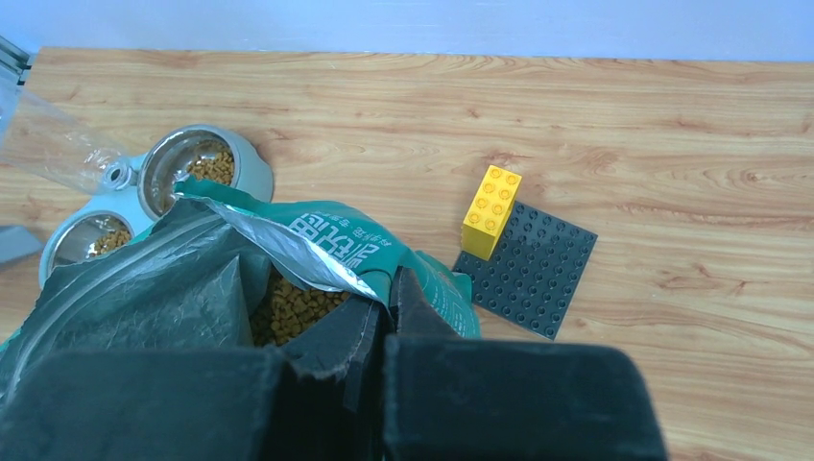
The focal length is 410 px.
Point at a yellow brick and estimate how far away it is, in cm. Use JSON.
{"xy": [490, 212], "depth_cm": 37.5}
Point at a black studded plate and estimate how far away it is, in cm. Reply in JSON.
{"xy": [528, 274], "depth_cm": 45.1}
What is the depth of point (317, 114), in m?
0.557
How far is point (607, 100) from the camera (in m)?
0.505
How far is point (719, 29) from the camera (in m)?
0.456
